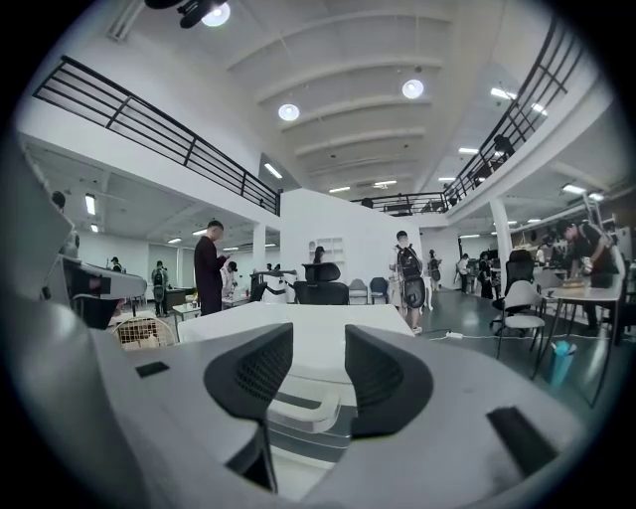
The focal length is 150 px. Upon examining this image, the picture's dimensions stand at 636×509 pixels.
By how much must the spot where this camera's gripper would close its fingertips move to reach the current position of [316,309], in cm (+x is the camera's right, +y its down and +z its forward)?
(0.2, 9.0, 23.6)

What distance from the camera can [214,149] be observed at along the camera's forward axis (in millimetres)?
2526

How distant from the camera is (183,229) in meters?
4.25

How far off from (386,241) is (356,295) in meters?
1.62

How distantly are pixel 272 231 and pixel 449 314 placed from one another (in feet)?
17.64

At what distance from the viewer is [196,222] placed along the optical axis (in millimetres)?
3904

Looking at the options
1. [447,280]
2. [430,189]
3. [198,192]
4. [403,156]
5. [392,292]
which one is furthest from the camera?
[430,189]

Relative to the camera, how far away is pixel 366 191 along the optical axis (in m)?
7.92

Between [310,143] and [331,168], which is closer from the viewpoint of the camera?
[310,143]

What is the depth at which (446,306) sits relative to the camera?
2.95m

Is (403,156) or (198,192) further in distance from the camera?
(403,156)

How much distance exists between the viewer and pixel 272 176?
21.451ft

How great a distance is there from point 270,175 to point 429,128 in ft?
22.93

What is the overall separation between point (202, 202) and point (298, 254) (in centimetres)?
276.7

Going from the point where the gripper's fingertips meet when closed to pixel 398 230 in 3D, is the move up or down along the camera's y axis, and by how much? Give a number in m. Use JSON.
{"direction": "up", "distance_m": 0.586}

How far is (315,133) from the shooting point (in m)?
4.91

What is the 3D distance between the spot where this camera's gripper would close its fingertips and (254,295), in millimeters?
1617

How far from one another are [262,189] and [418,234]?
16.087 ft

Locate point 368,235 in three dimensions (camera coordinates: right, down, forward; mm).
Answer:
(1317, -396, 3845)

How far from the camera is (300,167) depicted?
21.157ft

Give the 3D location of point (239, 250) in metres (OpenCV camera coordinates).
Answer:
(-3.951, 0.002, 6.995)

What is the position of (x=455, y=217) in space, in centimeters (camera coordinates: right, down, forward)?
(468.2, -112.1, 398.2)

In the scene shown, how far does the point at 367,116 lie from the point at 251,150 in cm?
411.1

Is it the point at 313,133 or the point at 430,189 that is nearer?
the point at 313,133

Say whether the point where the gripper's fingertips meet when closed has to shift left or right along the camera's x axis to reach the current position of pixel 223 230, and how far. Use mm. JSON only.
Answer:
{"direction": "left", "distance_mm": 1277}

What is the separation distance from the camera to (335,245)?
3987mm

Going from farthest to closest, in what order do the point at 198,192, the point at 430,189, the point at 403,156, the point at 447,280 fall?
1. the point at 430,189
2. the point at 403,156
3. the point at 447,280
4. the point at 198,192
